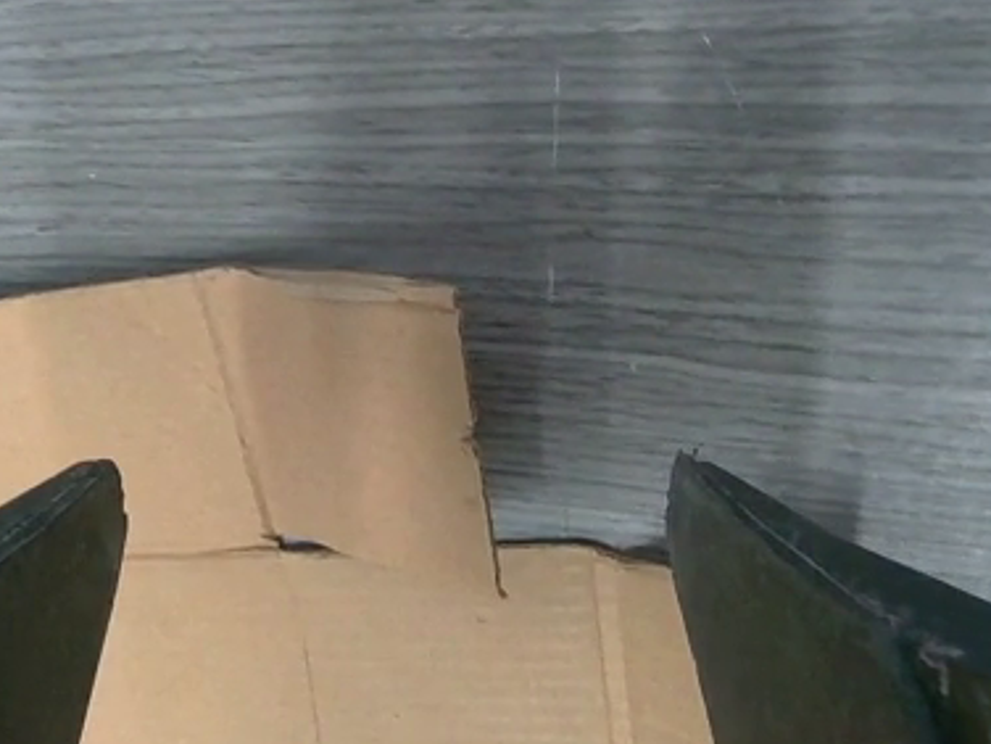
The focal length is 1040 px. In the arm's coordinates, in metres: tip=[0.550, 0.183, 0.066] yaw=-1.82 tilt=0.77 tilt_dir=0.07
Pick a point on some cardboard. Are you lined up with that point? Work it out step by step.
Cardboard: at (494, 724)
Going straight down, the gripper lands at: (442, 429)
Error right in the image ≈ 0.007 m
Error up in the image ≈ -0.062 m
Image right, in the arm's axes = (cos(yaw), sin(yaw)) = (cos(-1.82), sin(-1.82)) = (-0.247, -0.969)
Image up, in the arm's axes = (-sin(yaw), cos(yaw)) = (0.969, -0.247)
Move = error right · image right + error up · image up = 0.007 · (-0.247, -0.969) + (-0.062) · (0.969, -0.247) = (-0.062, 0.009) m
Target = tip + move = (0.550, 0.183) + (-0.062, 0.009) = (0.488, 0.192) m
Length of the move = √((-0.062)² + 0.009²) = 0.063 m
Lined up (within 0.02 m)? 0.063 ≥ 0.02, so no
